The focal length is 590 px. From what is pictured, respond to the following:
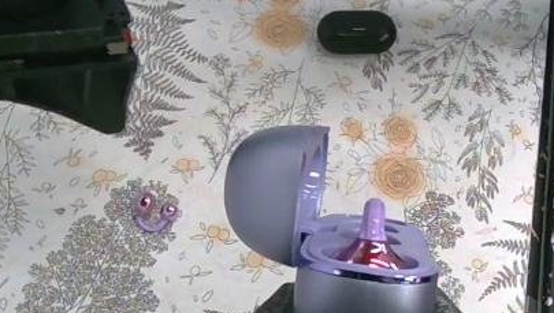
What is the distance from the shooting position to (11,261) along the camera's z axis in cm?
42.6

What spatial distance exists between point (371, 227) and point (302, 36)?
1.428 ft

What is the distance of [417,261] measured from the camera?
0.349ft

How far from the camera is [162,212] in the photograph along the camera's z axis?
441mm

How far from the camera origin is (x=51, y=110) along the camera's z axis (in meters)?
0.343

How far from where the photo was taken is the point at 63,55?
30.7cm

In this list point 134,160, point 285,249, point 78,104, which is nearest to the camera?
point 285,249

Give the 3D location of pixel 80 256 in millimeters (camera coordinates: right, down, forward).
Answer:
(-134, 70, 426)

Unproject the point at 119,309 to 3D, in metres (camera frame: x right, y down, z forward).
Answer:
(-0.104, 0.103, 0.405)

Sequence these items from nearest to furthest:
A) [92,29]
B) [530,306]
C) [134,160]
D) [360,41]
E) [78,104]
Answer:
[92,29] < [78,104] < [530,306] < [134,160] < [360,41]

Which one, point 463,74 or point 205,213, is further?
point 463,74

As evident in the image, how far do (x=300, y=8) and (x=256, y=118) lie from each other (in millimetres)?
123

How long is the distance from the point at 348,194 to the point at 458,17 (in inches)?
8.42

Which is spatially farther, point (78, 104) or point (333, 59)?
point (333, 59)

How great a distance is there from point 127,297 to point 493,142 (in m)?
0.302

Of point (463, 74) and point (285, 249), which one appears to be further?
point (463, 74)

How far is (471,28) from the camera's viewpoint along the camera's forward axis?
1.735ft

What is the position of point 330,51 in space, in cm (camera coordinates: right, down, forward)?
(4.7, -8.8, 51.0)

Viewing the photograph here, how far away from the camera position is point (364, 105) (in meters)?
0.487

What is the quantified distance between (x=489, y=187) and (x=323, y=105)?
14.9 centimetres

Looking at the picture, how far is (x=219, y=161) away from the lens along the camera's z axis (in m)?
0.462

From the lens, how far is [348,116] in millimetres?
482

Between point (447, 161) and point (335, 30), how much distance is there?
0.475 ft
